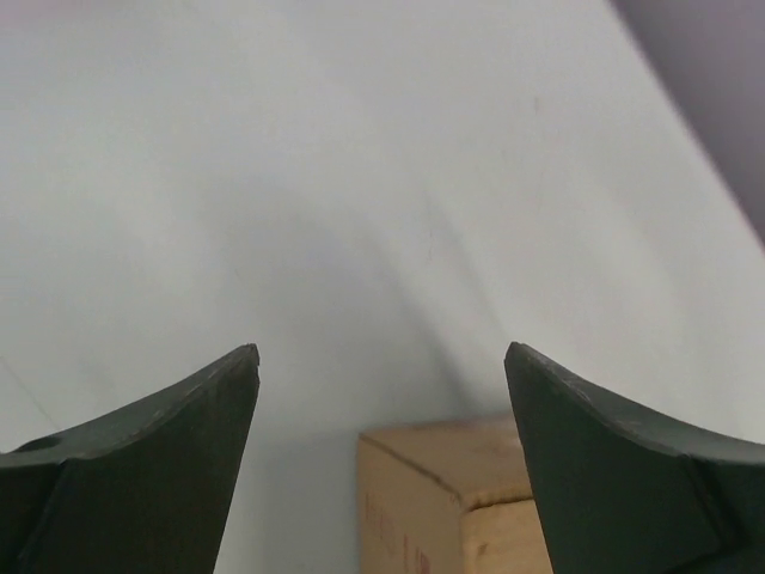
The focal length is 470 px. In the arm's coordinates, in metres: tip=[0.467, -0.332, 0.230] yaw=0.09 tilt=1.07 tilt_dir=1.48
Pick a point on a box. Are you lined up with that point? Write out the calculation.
Box: pixel (447, 507)
Where the gripper would land, going straight down: (293, 359)
Gap right in the image: about 0.047 m
Gap up in the image: about -0.068 m
Image right, in the arm's axes = (cos(yaw), sin(yaw)) = (cos(0.09), sin(0.09)) = (0.996, 0.090)
Image up, in the arm's axes = (-sin(yaw), cos(yaw)) = (-0.090, 0.996)
Move = gap right * image right + gap up * image up = 0.047 * (0.996, 0.090) + (-0.068) * (-0.090, 0.996) = (0.053, -0.063) m
New position = tip + move = (0.467, -0.332) + (0.053, -0.063) = (0.520, -0.395) m
Distance to move = sqrt(0.053^2 + (-0.063)^2) = 0.082 m
Lined up (within 0.02 m)? 0.082 >= 0.02, so no
